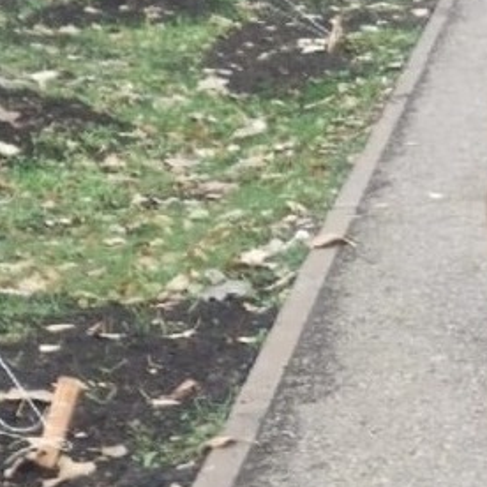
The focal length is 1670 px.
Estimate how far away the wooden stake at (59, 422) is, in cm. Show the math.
Opposite edges: (71, 377), (41, 467)
Real size: about 27.5 cm
Size in pixels = sqrt((71 - 41)^2 + (467 - 377)^2) = 95 px
Depth = focal length * real size / size in pixels = 1670 * 27.5 / 95 = 483.4 cm
